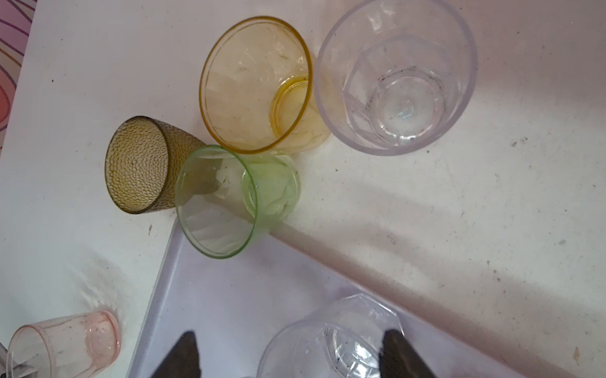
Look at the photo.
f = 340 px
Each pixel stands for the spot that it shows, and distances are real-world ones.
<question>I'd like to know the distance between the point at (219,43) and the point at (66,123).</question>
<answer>I'd say 31.5 centimeters.</answer>
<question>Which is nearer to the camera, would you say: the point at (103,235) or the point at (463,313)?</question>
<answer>Going with the point at (463,313).</answer>
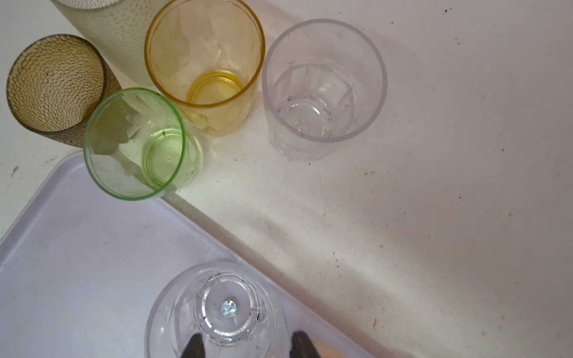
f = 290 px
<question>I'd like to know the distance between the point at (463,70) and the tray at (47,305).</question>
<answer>I'd say 45.3 centimeters.</answer>
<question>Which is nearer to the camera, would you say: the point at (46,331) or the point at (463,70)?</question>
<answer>Going with the point at (46,331).</answer>
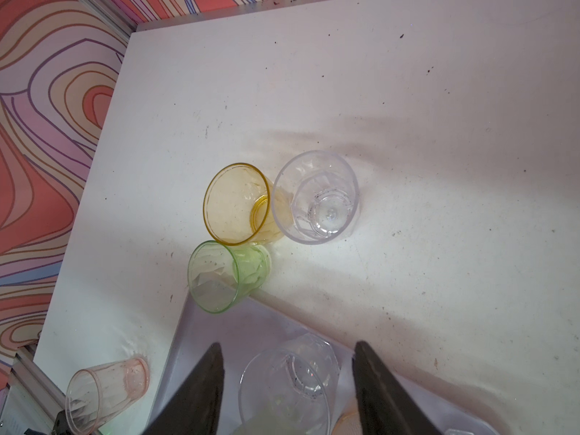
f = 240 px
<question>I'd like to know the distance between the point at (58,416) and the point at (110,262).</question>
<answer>I'd say 25.4 centimeters.</answer>
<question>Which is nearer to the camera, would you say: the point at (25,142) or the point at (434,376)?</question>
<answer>Going with the point at (434,376).</answer>
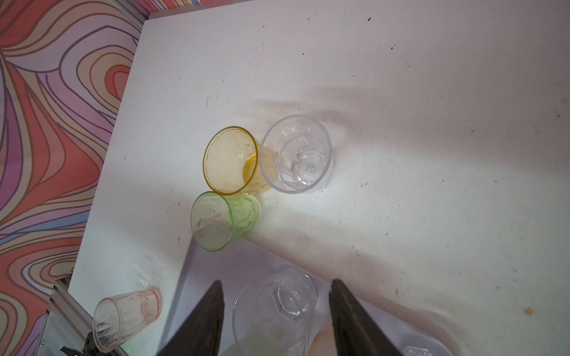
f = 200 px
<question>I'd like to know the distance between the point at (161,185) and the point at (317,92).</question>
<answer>I'd say 35.4 centimeters.</answer>
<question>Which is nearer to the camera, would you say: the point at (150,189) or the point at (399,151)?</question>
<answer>Going with the point at (399,151).</answer>
